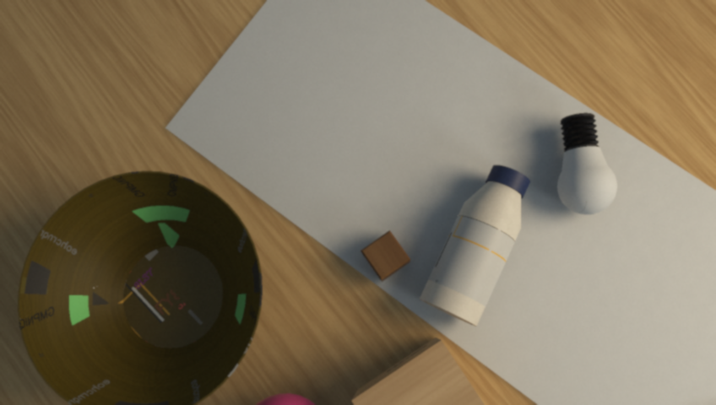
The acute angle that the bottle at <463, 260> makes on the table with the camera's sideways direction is 64 degrees.
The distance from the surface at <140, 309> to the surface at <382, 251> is 195 millimeters.
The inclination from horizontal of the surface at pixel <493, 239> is 17 degrees.
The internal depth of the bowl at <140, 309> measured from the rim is 68 millimeters.
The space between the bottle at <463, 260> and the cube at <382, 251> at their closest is 18 millimeters.
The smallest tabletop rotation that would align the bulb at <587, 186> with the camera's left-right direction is 86 degrees.
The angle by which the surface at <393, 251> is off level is 0 degrees.
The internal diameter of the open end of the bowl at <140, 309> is 167 millimeters.
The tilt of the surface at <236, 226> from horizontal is 64 degrees.
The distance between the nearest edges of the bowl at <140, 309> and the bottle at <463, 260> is 114 millimeters.
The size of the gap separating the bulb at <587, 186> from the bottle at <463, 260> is 21 millimeters.
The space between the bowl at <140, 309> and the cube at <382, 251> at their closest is 78 millimeters.
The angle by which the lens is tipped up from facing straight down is 11 degrees.
